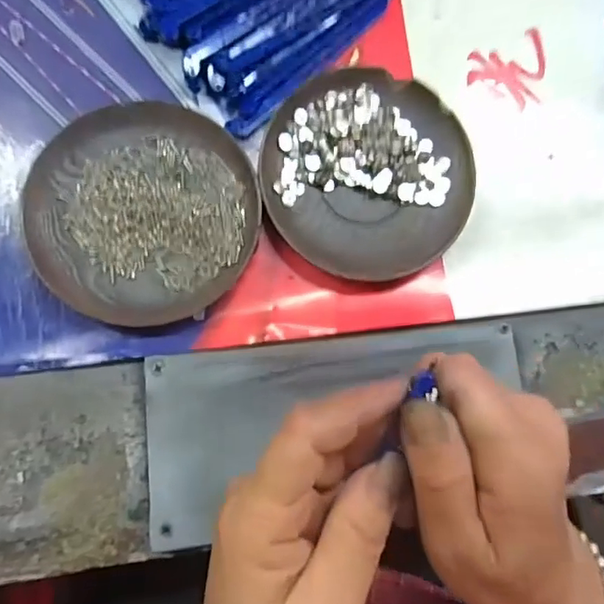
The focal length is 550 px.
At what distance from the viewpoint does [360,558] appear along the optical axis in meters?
0.191

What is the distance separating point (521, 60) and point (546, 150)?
57 mm

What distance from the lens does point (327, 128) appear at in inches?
11.59

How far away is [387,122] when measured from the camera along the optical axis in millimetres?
300

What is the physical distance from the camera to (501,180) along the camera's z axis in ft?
1.037

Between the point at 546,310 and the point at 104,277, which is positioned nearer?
the point at 104,277

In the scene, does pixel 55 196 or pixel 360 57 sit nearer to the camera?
pixel 55 196

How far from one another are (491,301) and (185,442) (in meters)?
0.180

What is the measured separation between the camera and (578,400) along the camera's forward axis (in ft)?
1.015

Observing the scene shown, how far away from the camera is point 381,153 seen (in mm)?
295

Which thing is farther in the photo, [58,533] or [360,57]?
[360,57]

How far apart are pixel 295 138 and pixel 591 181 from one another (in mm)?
179

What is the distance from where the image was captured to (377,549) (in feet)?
0.639

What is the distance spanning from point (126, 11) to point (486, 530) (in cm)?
31.3

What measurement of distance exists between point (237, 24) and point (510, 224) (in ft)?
0.622

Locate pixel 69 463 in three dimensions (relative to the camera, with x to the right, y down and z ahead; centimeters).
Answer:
(-11.8, 8.1, 28.0)

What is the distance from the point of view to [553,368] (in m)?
0.310

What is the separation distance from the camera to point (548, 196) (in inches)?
12.57

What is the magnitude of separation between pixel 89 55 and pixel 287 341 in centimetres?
19.5

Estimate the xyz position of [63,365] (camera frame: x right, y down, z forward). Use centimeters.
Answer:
(-12.2, 3.2, 28.0)

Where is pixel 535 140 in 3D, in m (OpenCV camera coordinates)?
(0.138, -0.096, 0.321)
